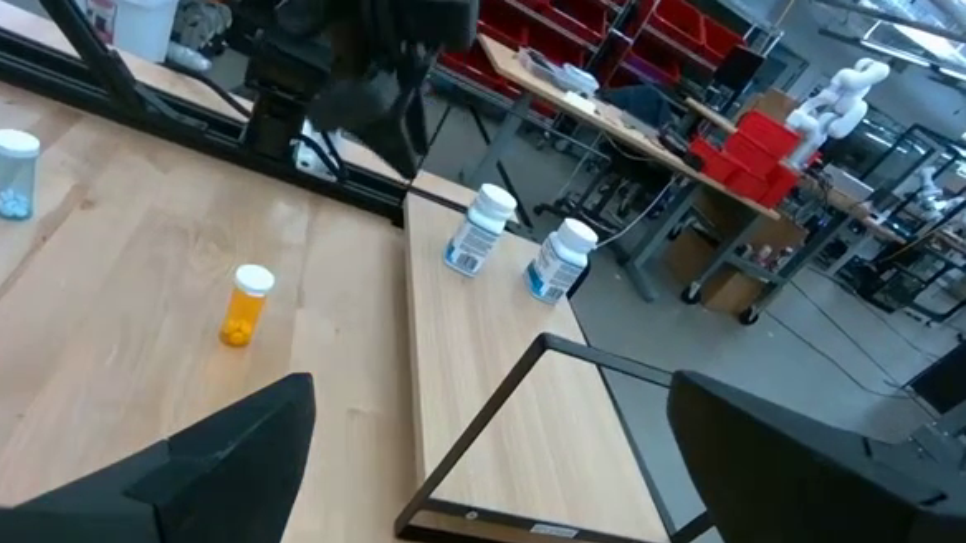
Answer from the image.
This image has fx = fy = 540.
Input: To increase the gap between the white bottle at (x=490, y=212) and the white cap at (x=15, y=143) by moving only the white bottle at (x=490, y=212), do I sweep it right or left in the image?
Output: right
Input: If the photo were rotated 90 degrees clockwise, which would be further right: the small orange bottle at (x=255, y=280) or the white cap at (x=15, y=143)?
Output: the white cap
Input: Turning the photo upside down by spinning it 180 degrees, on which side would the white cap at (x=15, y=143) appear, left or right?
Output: right
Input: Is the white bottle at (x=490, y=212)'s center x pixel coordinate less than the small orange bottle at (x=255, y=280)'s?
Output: no
